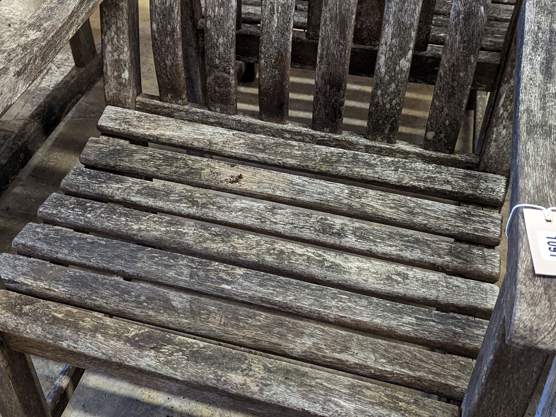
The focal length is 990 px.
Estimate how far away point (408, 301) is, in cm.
105.6
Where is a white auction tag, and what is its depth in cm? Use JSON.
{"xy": [552, 244], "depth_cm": 84.8}
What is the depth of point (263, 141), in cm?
123.6
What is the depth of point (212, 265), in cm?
109.4
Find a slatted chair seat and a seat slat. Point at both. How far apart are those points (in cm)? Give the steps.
Slatted chair seat: pixel (266, 278), depth ≈ 108.0 cm
Seat slat: pixel (240, 326), depth ≈ 103.3 cm
Offset in the image plane ≈ 5.4 cm
Depth offset = 108.0 − 103.3 = 4.7 cm
Distance = √(offset in the image plane² + depth offset²) = √(5.4² + 4.7²) = 7.2 cm
